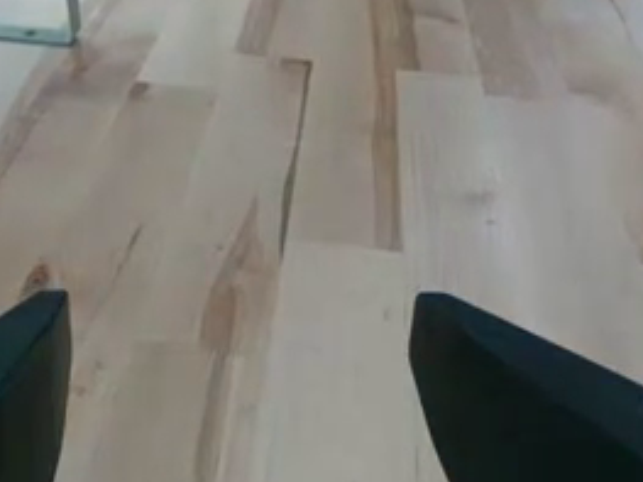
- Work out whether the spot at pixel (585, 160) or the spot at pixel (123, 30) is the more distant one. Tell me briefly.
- The spot at pixel (123, 30), I'd say.
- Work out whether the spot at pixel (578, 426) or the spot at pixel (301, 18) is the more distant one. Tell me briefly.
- The spot at pixel (301, 18), I'd say.
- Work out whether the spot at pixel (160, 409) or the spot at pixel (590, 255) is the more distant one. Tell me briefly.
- The spot at pixel (590, 255), I'd say.
